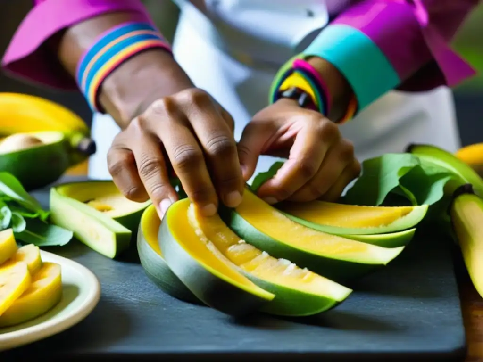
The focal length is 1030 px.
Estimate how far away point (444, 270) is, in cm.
62.8
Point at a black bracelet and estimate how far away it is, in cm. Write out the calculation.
Location: (298, 97)
Endpoints: (281, 92), (314, 104)
Size in pixels = √((314 − 281)² + (104 − 92)²) = 35 px
True size ≈ 2.5 cm
Distance from the camera = focal length × true size ÷ size in pixels = 1030 × 2.5 ÷ 35 = 73.6 cm
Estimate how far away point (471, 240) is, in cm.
63.0
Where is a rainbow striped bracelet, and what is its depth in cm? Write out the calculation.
Location: (114, 55)
Endpoints: (79, 85), (151, 24)
Size in pixels = √((151 − 79)² + (85 − 24)²) = 94 px
True size ≈ 6.7 cm
Distance from the camera = focal length × true size ÷ size in pixels = 1030 × 6.7 ÷ 94 = 73.4 cm
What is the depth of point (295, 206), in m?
0.658
